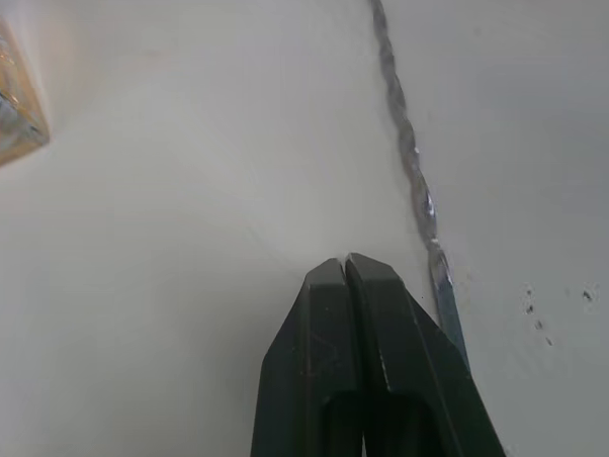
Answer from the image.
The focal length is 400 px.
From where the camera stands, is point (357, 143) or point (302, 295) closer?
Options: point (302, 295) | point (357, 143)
point (302, 295)
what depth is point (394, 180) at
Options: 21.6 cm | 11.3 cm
11.3 cm
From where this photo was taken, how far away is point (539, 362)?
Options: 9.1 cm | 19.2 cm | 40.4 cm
9.1 cm
